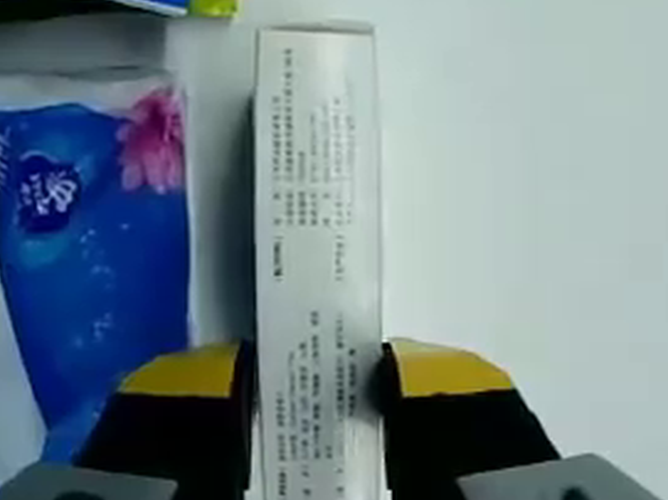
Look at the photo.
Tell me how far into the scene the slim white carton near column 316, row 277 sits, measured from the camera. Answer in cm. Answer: I'd estimate 11.3 cm.
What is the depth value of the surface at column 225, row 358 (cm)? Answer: Close to 11.0 cm.
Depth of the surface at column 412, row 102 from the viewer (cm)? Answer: Looks like 17.6 cm.
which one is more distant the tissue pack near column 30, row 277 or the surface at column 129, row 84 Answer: That's the surface at column 129, row 84.
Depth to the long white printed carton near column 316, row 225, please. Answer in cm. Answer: Maybe 11.2 cm.
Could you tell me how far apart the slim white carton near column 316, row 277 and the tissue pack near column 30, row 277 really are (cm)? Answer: It comes to 6.3 cm.
